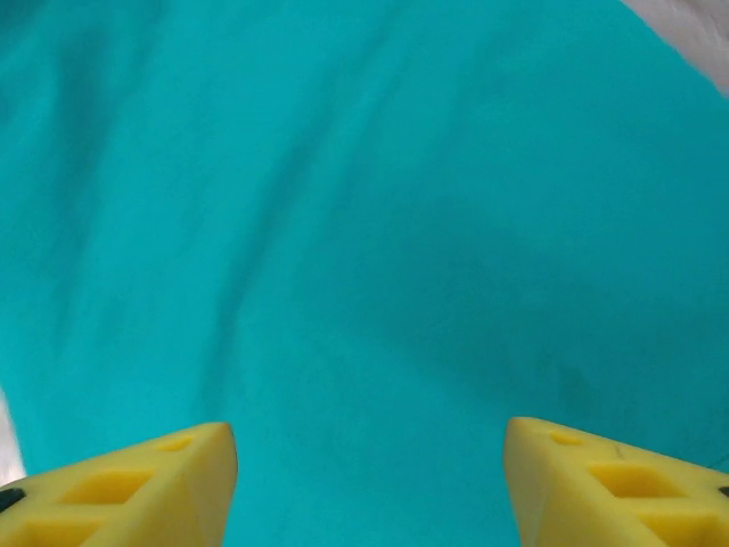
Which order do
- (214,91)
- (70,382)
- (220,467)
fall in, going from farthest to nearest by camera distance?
1. (214,91)
2. (70,382)
3. (220,467)

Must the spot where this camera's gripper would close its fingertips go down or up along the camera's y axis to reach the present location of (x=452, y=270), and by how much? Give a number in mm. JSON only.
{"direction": "up", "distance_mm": 37}

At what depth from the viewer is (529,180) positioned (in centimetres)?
25.1

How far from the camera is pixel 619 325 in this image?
236 millimetres

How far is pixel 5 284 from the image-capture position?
0.23 m

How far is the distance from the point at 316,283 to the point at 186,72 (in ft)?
0.51

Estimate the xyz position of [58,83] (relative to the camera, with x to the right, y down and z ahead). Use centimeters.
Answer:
(-18.5, -11.5, 26.5)

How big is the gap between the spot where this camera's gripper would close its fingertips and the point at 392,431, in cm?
13.7

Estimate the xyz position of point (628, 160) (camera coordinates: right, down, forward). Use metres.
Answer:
(0.152, -0.066, 0.256)

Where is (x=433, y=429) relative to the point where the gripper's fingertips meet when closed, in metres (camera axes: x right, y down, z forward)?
(0.033, 0.042, 0.130)

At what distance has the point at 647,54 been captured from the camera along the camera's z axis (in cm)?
27.5

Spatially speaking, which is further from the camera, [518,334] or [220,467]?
[518,334]

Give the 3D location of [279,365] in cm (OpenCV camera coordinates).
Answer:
(-4.4, 4.7, 22.9)

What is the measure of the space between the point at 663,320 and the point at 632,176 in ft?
0.28

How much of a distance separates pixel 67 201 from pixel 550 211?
270mm

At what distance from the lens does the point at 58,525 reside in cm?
5.9

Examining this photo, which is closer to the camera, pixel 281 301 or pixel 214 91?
pixel 281 301

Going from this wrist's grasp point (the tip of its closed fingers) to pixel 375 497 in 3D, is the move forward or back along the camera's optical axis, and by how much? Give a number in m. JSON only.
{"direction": "forward", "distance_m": 0.122}

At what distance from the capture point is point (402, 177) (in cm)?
25.1

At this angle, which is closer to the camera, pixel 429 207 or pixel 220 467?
pixel 220 467

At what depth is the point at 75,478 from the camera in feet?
0.23

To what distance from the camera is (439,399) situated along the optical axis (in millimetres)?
226

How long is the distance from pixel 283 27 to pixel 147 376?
21.9 cm

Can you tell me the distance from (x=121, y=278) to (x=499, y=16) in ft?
0.89

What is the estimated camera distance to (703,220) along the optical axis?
0.25 metres

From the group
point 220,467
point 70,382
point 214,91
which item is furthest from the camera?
point 214,91

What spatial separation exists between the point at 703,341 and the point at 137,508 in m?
0.28
